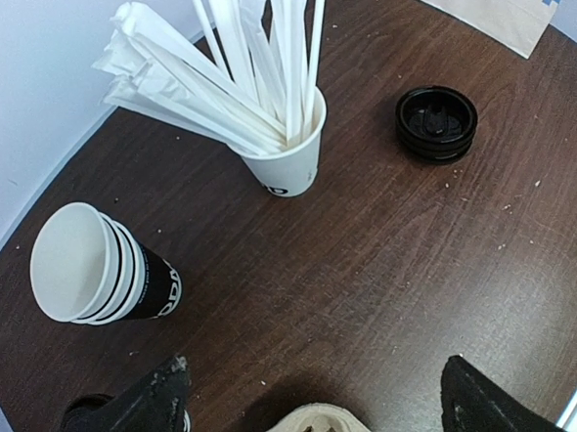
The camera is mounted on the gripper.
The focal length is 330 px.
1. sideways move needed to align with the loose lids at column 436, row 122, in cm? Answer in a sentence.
Lining my fingers up with the loose lids at column 436, row 122 takes a sideways move of 13.3 cm to the right.
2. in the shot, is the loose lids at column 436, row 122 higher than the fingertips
Yes.
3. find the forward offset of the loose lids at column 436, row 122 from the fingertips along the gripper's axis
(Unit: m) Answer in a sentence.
In the gripper's forward direction, the gap from the tips to the loose lids at column 436, row 122 measures 0.283 m.
